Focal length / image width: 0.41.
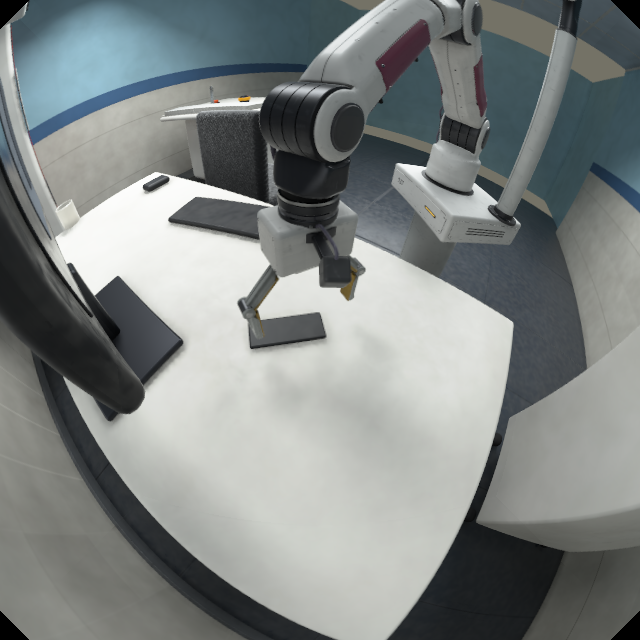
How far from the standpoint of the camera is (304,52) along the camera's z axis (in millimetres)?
2692

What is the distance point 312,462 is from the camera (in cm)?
31.9

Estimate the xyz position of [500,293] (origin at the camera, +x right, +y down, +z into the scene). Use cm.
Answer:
(138.0, -20.3, 165.5)

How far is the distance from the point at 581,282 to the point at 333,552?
3.190 meters

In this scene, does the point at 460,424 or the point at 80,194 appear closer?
the point at 460,424

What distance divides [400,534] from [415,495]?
6.1cm

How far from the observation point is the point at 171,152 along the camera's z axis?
2.316 meters

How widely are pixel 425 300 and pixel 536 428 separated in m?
0.745

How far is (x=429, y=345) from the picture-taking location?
44.4 centimetres

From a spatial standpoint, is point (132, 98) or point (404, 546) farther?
point (132, 98)

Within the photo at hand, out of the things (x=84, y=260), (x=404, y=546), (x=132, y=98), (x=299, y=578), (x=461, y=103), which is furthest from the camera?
(x=132, y=98)

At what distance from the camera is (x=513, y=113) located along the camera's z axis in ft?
9.373

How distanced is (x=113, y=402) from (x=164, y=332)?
298 mm

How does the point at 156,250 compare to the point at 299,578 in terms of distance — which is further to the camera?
the point at 156,250

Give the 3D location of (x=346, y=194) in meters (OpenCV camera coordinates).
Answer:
(0.256, -1.210, 2.307)

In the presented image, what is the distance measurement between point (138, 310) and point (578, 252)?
3.783 metres

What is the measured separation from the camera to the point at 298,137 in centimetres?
16.4

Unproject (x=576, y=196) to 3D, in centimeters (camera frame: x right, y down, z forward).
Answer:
(365.5, -176.0, 210.3)

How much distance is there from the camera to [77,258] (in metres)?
0.542

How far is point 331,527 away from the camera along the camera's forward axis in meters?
0.264

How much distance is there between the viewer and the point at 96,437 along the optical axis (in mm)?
289

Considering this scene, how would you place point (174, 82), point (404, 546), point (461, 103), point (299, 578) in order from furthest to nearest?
point (174, 82)
point (461, 103)
point (404, 546)
point (299, 578)

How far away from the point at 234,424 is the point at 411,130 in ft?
20.630
